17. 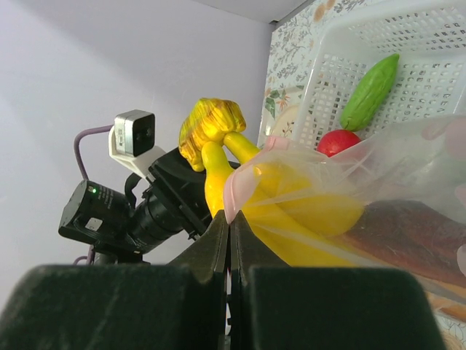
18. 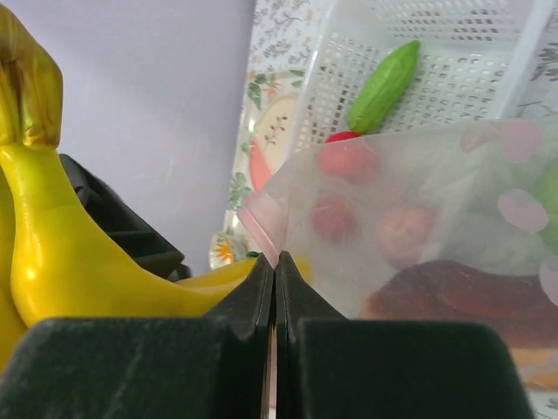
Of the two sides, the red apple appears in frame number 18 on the right.
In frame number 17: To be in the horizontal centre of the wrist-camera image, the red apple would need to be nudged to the left.
